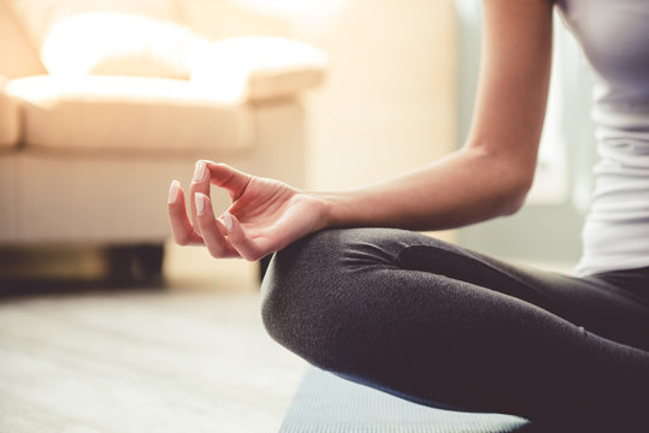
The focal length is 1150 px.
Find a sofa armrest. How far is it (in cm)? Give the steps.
Location: (258, 69)
Edges: (192, 72), (326, 65)
Apparent size = √((326 − 192)² + (72 − 65)²) = 134 px
True size ≈ 33.4 cm
Distance from the camera = focal length × true size / apparent size = 1150 × 33.4 / 134 = 286.6 cm
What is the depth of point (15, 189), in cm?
261.4
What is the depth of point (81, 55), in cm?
301.7
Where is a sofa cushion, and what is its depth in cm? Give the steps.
Location: (127, 114)
Edges: (9, 93), (252, 126)
Apparent size = √((252 − 9)² + (126 − 93)²) = 245 px
True size ≈ 57.3 cm
Distance from the camera = focal length × true size / apparent size = 1150 × 57.3 / 245 = 269.0 cm
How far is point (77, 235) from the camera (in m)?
2.689
